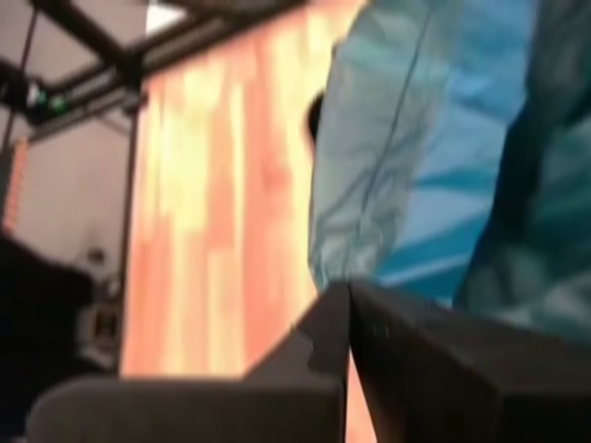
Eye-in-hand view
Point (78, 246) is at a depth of 1.814 meters.
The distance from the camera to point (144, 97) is 0.685 meters.
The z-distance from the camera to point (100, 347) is 0.520 meters.
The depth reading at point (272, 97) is 0.561 meters.
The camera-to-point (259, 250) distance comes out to 0.494 meters.
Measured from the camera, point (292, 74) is 0.560 meters away.
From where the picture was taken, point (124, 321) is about 0.555 meters away.
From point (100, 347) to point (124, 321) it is 0.046 meters.
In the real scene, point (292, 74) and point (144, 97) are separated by 0.283 meters, point to point.
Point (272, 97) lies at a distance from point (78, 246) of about 1.598 meters.
